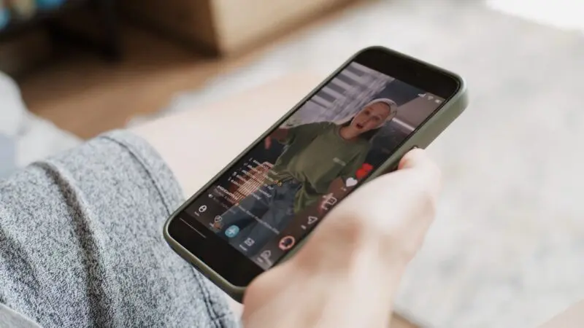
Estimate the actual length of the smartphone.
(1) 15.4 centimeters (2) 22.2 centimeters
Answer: (1) 15.4 centimeters
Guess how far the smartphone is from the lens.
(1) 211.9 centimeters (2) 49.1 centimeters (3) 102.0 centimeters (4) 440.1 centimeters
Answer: (2) 49.1 centimeters
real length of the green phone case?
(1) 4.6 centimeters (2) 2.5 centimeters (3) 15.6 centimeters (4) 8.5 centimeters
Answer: (3) 15.6 centimeters
